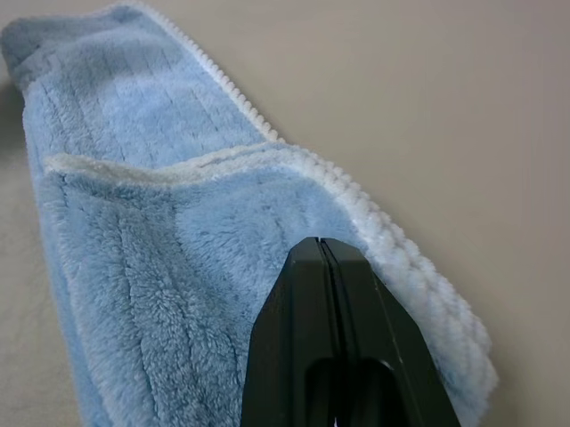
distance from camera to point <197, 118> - 15 centimetres
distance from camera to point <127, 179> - 11 centimetres
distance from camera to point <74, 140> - 14 centimetres
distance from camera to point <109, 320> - 8 centimetres
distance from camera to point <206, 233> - 11 centimetres
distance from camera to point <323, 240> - 9 centimetres
